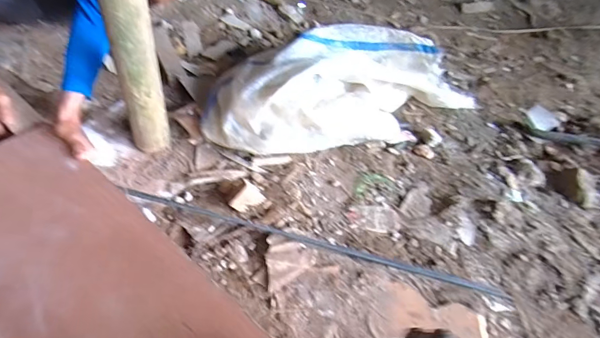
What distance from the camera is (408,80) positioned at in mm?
1027

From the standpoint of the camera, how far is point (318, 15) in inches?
53.37

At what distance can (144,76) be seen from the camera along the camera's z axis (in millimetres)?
729

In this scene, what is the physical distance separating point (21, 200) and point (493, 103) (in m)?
1.114

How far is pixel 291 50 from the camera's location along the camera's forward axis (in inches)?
36.89

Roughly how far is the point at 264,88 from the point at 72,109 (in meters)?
0.396

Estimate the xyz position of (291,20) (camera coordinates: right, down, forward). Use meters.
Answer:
(-0.030, -0.530, 1.327)

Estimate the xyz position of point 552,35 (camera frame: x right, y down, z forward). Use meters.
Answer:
(0.829, -0.438, 1.225)

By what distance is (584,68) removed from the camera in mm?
1105

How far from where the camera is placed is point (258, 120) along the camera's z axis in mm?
816

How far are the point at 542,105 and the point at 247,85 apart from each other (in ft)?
2.623

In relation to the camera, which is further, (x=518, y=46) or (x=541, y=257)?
(x=518, y=46)

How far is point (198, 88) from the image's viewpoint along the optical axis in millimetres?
984

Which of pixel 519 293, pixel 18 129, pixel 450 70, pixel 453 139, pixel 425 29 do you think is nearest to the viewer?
pixel 519 293

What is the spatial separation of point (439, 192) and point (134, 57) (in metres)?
0.684

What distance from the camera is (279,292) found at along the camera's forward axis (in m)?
0.658

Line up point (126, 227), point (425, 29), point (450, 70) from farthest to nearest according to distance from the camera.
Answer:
point (425, 29)
point (450, 70)
point (126, 227)

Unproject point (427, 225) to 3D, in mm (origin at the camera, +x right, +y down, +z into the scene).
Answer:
(262, 116, 768)

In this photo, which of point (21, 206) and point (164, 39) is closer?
point (21, 206)

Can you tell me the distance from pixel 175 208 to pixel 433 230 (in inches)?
21.00

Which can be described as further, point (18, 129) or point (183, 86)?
point (183, 86)

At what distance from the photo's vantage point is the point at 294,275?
67.6cm

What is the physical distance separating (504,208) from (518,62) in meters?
0.590
